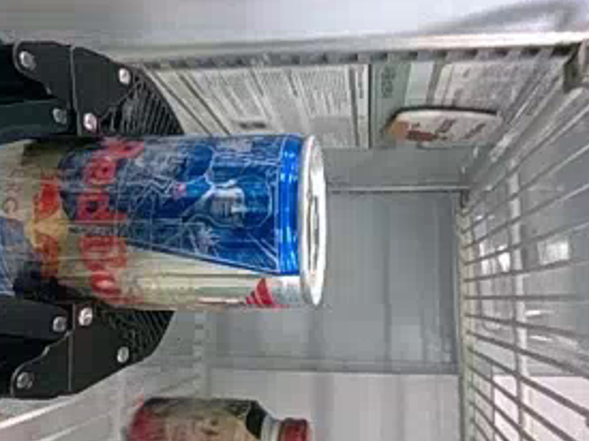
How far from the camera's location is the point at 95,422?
0.32 metres

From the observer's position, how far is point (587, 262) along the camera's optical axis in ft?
0.62

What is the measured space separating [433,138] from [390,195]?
0.20 metres

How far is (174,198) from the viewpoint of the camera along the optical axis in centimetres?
13.2

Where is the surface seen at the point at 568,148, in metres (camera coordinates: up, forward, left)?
(0.036, 0.224, -0.139)

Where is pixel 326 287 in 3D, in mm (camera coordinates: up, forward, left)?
(-74, 514, -36)

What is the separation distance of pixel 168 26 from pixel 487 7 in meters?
0.14

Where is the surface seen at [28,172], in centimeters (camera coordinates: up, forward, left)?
(1.4, 13.9, 7.6)

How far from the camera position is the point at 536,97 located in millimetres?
252

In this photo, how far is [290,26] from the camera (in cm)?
20.3

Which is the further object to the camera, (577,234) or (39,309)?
(577,234)

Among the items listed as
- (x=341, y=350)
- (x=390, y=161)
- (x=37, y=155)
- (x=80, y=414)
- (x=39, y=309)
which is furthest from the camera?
(x=341, y=350)

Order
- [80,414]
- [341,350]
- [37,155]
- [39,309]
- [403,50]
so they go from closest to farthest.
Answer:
[39,309], [37,155], [403,50], [80,414], [341,350]

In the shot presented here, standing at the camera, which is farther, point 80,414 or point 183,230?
point 80,414

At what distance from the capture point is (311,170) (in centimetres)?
13.7

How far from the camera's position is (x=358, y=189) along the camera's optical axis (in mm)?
485

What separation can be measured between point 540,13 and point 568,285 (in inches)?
5.31

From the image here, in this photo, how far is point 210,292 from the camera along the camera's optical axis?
0.450ft

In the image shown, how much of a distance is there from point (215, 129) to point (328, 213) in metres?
0.22

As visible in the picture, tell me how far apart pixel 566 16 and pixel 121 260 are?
0.642ft

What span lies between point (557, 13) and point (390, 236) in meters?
0.34

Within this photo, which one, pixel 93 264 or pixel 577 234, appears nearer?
pixel 93 264

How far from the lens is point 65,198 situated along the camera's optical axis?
13.5 cm
